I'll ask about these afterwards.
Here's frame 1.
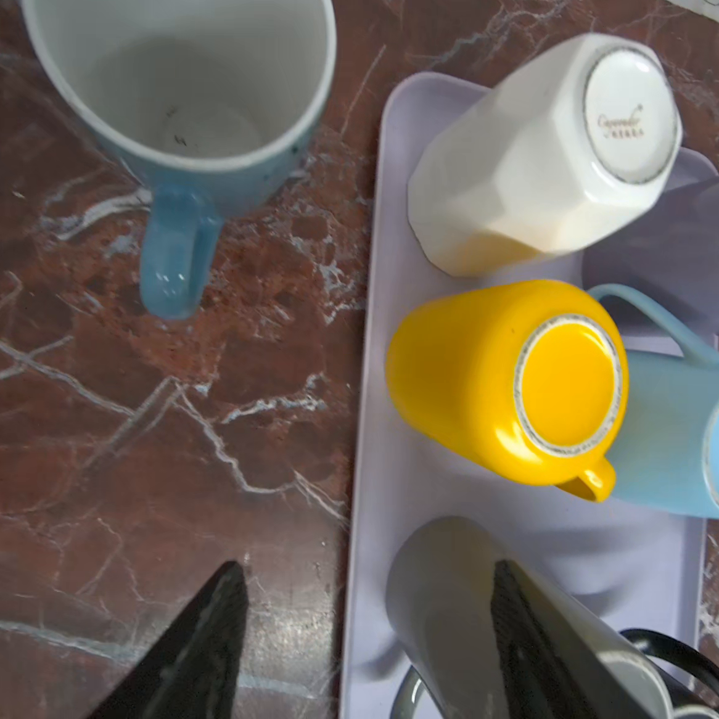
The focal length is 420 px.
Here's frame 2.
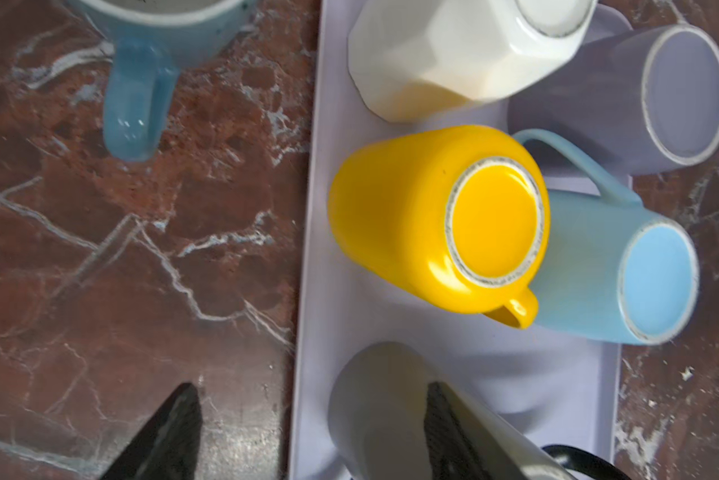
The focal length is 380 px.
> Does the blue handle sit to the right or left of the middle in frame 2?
right
